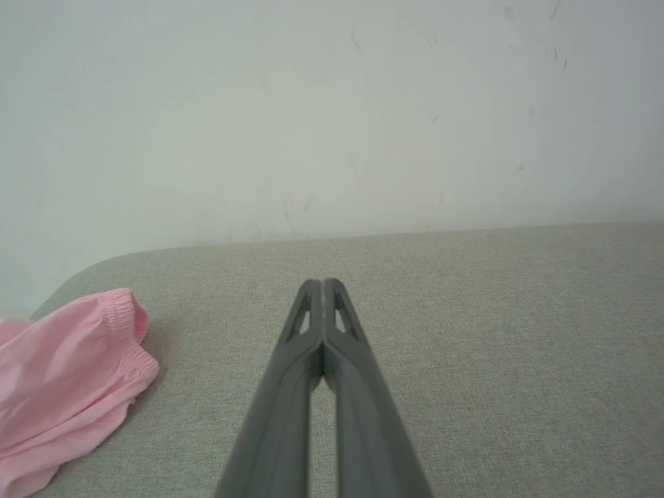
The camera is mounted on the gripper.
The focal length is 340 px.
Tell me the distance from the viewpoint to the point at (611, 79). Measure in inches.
18.6 inches

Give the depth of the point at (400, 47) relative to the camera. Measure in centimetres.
44.3 centimetres

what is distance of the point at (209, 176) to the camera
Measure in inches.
21.4 inches

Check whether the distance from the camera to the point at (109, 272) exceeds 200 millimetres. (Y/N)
Y

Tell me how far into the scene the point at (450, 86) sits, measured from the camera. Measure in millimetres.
474 millimetres

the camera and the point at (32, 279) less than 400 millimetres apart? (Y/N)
N

